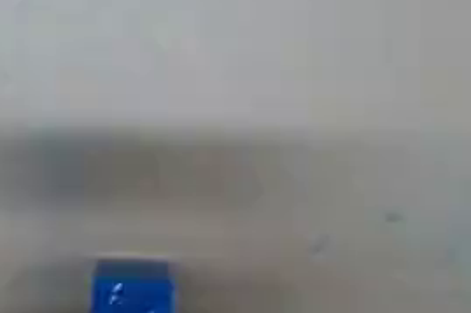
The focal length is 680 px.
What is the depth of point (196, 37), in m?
0.282
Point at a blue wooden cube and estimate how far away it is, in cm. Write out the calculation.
Position in the image: (130, 306)
Edges: (91, 305), (174, 305)
Size in pixels = 174 - 91 = 83 px
Physical size ~ 3.2 cm
Distance = focal length * physical size / size in pixels = 680 * 3.2 / 83 = 26.2 cm
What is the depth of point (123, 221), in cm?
29.4
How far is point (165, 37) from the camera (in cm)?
28.2
